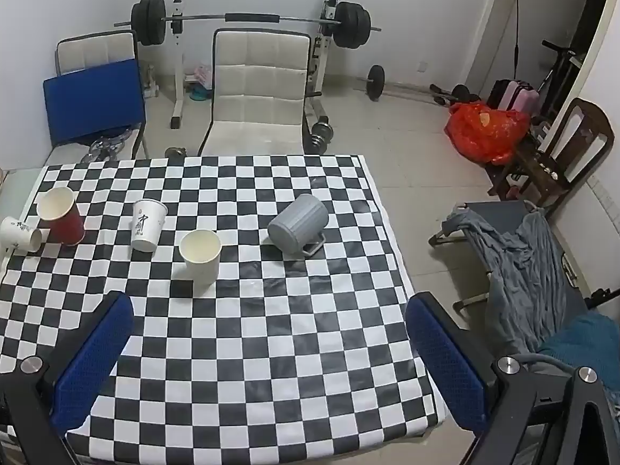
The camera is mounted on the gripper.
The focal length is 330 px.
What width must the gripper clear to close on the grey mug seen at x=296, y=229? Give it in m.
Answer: roughly 0.120 m
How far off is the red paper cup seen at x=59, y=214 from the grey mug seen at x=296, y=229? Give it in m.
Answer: roughly 0.472 m
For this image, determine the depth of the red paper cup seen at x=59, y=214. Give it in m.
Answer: roughly 0.561 m
